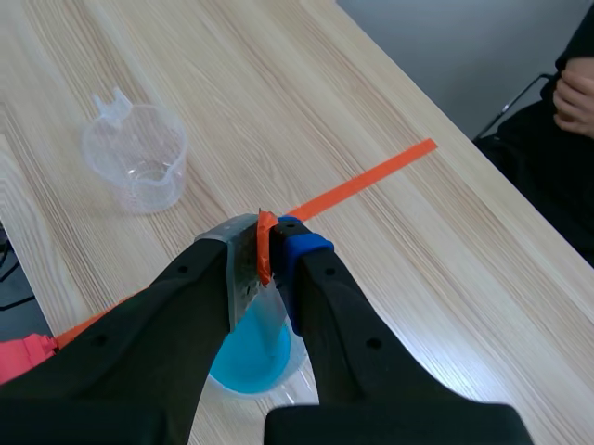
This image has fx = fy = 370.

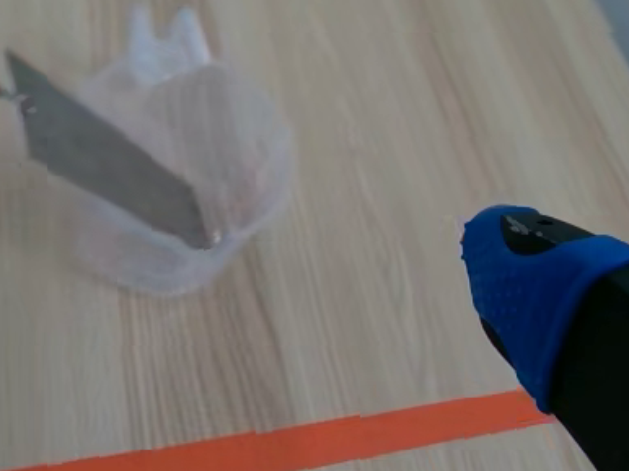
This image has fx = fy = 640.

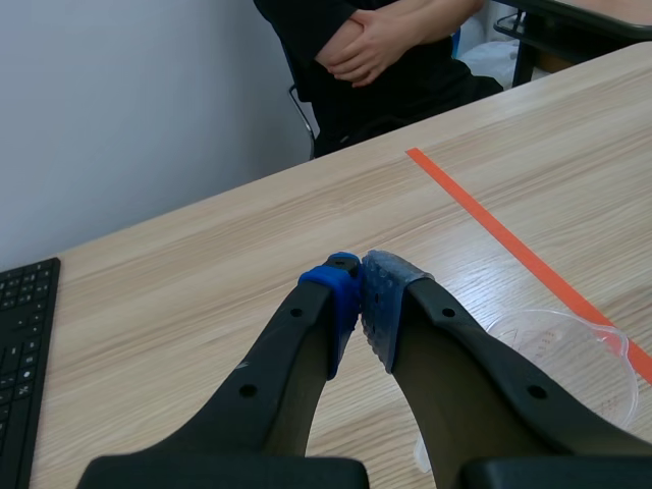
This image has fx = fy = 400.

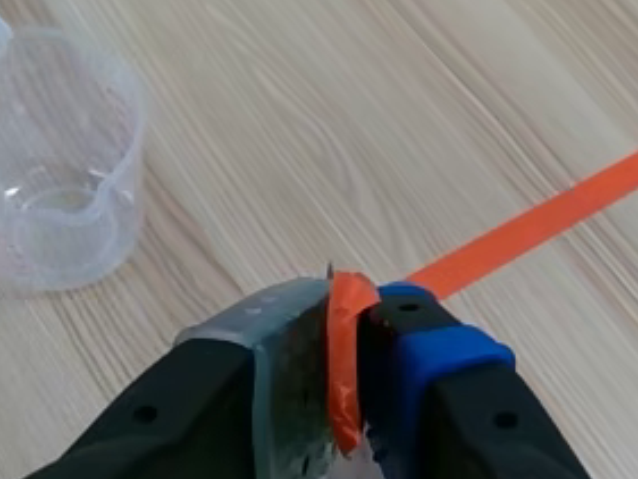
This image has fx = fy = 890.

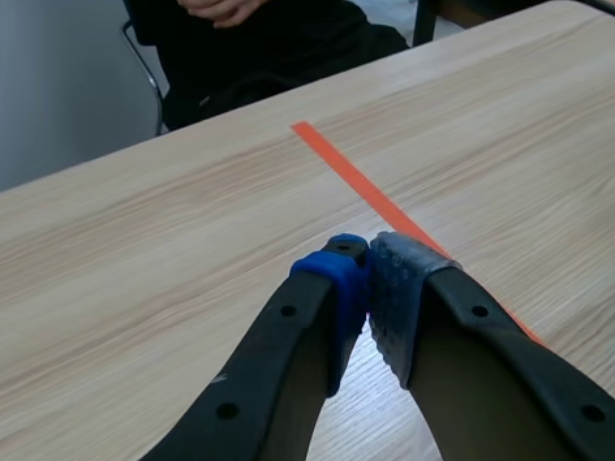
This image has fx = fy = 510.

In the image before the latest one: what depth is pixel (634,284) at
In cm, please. Estimated at 46.0 cm.
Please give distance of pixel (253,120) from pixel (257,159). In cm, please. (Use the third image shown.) It's about 10.5 cm.
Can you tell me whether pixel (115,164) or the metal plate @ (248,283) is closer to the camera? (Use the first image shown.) The metal plate @ (248,283), by the look of it.
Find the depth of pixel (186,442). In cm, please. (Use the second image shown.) I'd estimate 28.7 cm.
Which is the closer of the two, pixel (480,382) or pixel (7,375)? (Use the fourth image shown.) Pixel (480,382), by the look of it.
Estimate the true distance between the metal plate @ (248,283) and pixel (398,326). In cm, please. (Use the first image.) It comes to 33.0 cm.
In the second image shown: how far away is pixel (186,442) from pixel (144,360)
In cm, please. About 4.2 cm.
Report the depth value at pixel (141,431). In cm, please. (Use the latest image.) Somewhere near 33.5 cm.
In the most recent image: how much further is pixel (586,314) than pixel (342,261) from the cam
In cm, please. Roughly 30.3 cm farther from the camera.
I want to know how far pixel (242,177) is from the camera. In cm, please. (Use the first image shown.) It's 45.1 cm away.
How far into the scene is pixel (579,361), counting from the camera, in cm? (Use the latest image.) Around 35.8 cm.
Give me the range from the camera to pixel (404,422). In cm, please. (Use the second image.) Roughly 33.7 cm.
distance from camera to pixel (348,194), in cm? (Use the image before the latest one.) It's about 47.2 cm away.
